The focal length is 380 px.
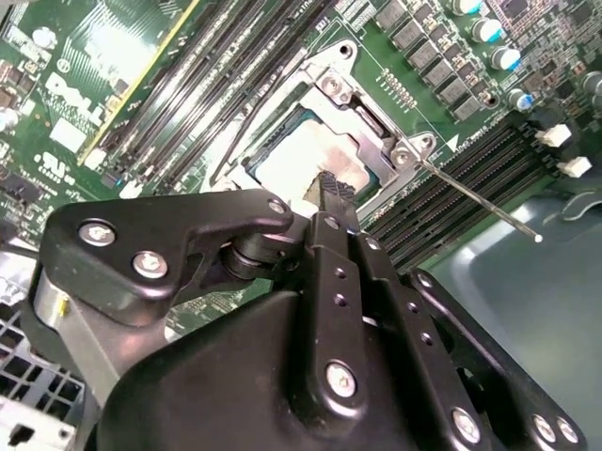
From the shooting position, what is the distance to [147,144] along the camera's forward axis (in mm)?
172

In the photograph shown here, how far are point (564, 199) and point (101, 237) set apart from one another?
0.648ft

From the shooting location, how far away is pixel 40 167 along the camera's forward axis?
0.599 ft

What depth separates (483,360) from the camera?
0.094 metres

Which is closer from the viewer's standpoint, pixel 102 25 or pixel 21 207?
pixel 102 25

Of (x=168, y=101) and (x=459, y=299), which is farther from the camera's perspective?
(x=459, y=299)

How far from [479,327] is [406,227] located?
0.312 feet

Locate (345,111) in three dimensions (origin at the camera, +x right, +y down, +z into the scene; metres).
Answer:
(0.020, -0.049, 0.161)

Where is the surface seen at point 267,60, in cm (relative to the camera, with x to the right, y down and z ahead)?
(-1.3, -6.8, 15.5)

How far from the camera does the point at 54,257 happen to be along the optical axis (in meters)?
0.067

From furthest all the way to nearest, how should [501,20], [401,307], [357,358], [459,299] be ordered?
[459,299] → [501,20] → [401,307] → [357,358]

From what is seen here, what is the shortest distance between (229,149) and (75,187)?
0.084 metres

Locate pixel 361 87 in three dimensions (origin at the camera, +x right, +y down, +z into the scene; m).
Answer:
(0.027, -0.058, 0.159)

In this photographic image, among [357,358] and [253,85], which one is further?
[253,85]

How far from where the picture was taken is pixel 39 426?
167mm

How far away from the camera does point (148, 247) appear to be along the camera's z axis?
7.4 cm

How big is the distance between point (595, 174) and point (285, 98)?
0.486ft

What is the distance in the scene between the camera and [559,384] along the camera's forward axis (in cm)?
13.3

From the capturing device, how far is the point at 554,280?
0.520 ft

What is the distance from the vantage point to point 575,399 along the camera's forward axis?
12.7 cm

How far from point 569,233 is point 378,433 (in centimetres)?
15.3

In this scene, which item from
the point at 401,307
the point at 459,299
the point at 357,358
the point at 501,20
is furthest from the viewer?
the point at 459,299

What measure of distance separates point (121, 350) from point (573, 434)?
95 millimetres
